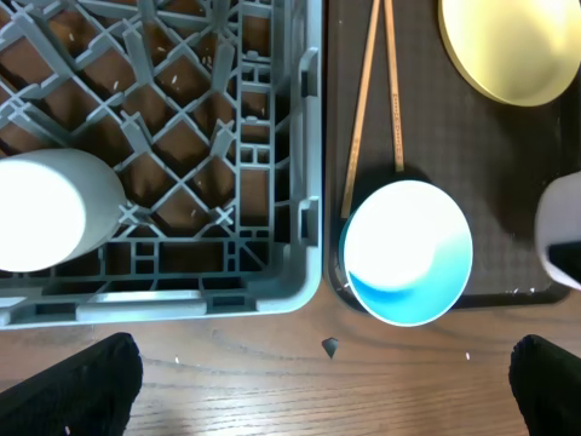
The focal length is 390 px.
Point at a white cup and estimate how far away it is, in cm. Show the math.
Pixel: (19, 208)
Opposite edges: (19, 155), (55, 264)
Apparent size = √((55 - 19)² + (264 - 155)²) = 115 px
True size ≈ 5.7 cm
Distance = focal length · true size / apparent size = 390 · 5.7 / 115 = 19.3 cm
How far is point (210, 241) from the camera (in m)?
0.30
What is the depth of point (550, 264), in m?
0.33
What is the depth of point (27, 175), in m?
0.19
